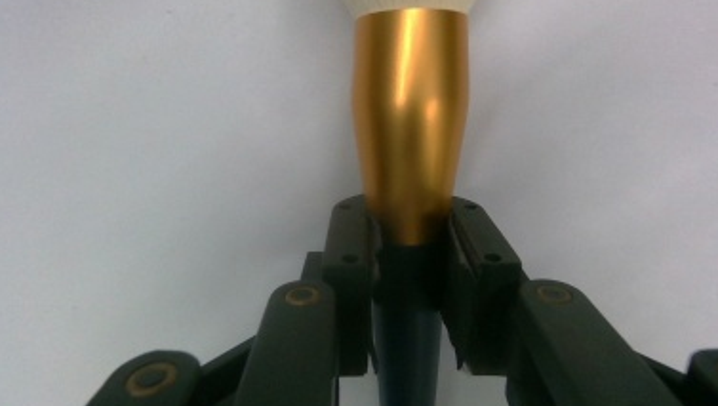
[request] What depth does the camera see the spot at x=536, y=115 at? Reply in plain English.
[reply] Close to 114 millimeters.
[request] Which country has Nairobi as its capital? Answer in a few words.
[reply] Kenya
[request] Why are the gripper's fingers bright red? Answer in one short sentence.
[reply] The gripper's fingers aren't red; they are black or dark grey.
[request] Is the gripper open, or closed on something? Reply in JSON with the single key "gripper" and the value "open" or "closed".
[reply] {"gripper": "closed"}
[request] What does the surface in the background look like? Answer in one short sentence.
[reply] It is a plain, smooth, whitish surface.
